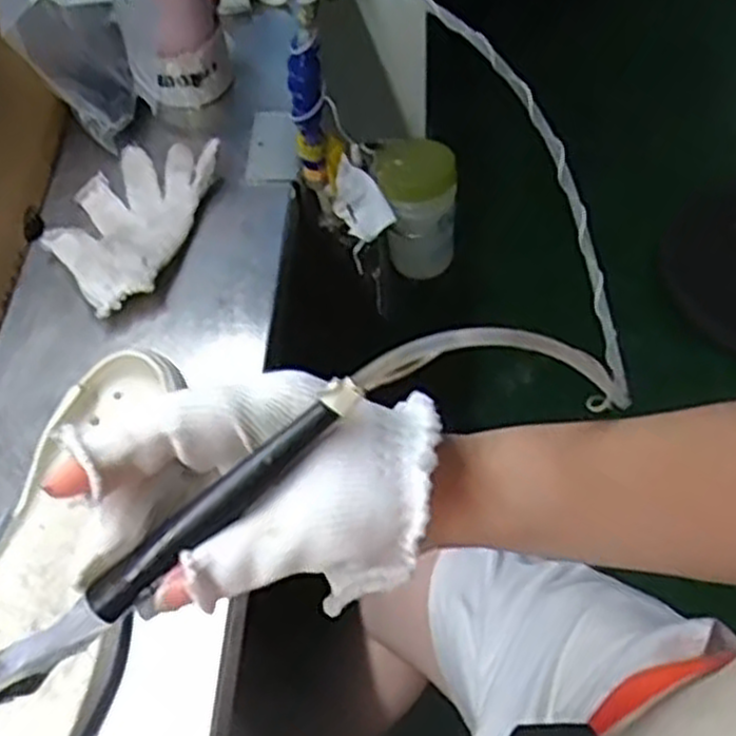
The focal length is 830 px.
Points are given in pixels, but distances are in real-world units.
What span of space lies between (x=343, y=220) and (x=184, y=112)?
0.619 feet

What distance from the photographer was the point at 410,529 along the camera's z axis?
28.7cm

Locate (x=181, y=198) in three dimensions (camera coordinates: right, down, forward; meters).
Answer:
(-0.158, -0.144, 0.710)

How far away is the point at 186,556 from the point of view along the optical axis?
0.906 feet

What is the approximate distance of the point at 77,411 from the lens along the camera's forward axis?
59.5 centimetres

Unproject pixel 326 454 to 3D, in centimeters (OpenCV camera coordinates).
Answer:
(-1.4, 3.0, 28.9)

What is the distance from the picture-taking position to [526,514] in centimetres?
31.4

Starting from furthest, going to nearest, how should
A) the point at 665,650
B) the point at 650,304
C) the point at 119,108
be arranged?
the point at 650,304 > the point at 119,108 > the point at 665,650

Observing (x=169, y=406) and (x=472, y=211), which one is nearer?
(x=169, y=406)

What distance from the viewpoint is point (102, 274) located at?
0.66 meters

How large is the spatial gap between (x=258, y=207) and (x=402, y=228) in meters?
0.16

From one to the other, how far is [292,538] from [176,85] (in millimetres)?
615

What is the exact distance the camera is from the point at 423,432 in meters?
0.30

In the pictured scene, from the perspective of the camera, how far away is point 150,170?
74.0 centimetres

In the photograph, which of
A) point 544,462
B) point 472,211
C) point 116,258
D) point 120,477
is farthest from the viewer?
point 472,211

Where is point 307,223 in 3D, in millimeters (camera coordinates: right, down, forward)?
(-56, -135, 774)

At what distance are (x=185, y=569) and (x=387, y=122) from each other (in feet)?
3.27

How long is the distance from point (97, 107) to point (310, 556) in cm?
58.3

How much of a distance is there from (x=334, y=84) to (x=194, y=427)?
92.7cm

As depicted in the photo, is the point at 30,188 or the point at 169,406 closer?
the point at 169,406

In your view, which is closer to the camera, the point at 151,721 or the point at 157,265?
the point at 157,265

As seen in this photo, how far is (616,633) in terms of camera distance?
560mm

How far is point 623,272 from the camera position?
4.759 ft
